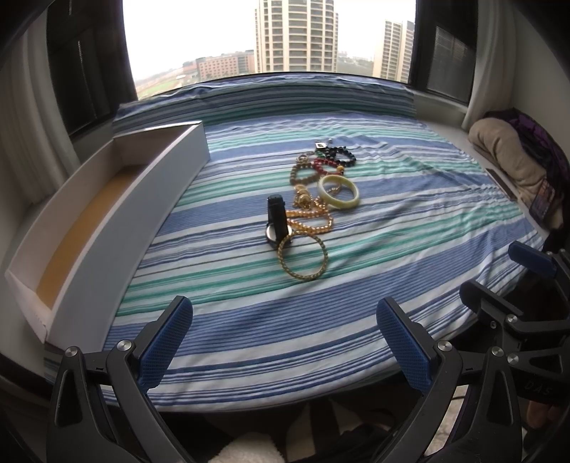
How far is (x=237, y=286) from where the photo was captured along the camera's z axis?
27.3 cm

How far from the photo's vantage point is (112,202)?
0.393 metres

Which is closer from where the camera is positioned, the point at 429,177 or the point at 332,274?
the point at 332,274

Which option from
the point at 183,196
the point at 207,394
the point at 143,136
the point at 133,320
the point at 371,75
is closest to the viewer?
the point at 207,394

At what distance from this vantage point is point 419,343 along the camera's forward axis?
6.8cm

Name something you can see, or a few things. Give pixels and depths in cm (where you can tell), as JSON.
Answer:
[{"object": "long white box", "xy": [118, 228], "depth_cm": 23.9}, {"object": "striped bed", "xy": [392, 221], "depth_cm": 34.3}, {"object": "gold bangle", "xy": [303, 257]}, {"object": "pale bangle", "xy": [338, 192]}, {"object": "black watch", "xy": [277, 223], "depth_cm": 28.5}]

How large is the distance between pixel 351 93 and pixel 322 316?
77.4cm

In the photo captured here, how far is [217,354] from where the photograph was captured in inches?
8.40

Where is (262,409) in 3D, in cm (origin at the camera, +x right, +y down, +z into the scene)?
(-2.1, 18.4, 18.1)

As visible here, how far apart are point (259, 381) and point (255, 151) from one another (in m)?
0.466

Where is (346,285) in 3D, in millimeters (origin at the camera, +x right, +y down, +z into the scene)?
(82, 64, 269)

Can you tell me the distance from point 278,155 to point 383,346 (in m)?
0.428

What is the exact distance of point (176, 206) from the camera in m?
0.377

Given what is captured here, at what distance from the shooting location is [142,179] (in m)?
0.275

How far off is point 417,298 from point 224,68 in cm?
93.1

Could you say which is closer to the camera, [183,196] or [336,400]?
[336,400]

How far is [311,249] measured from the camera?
30.9cm

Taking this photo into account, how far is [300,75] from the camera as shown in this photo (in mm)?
642
